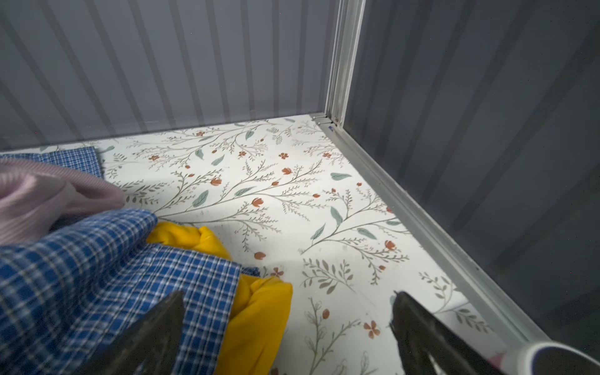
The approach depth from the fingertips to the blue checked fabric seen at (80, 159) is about 24 cm.
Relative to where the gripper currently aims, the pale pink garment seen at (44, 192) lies 12 cm left and 4 cm up.
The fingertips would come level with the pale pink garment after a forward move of 3 cm.
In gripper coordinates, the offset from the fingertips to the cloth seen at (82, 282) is 9 cm left, 1 cm up and 0 cm forward.
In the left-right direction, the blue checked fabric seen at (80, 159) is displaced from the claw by 32 cm left.
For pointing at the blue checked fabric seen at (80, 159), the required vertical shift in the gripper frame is down.
